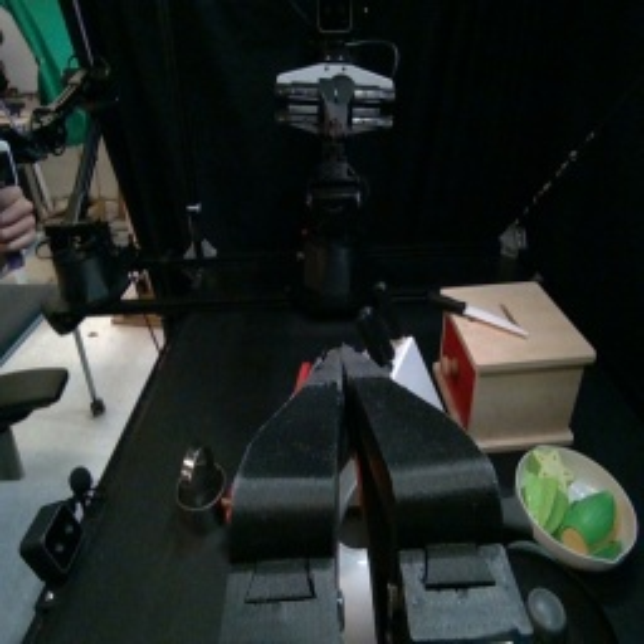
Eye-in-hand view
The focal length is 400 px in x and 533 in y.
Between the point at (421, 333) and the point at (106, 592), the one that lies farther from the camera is the point at (421, 333).
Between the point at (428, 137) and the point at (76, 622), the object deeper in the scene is the point at (428, 137).
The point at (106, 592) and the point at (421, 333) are 0.568 metres apart.
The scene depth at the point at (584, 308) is 0.718 metres.
